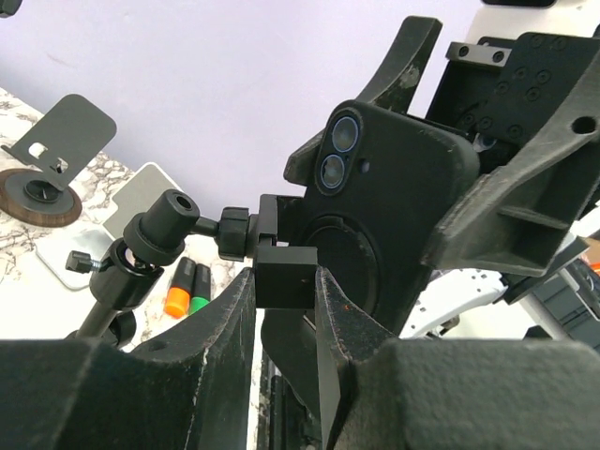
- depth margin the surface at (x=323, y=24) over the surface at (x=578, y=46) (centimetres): 38.9
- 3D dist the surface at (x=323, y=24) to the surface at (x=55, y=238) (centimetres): 46.6
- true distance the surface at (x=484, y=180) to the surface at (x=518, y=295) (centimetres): 43.7
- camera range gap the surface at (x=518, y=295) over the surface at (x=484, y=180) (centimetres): 35.9
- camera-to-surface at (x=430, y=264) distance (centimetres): 12.4
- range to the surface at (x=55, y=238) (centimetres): 41.8
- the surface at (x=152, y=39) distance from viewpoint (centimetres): 54.6
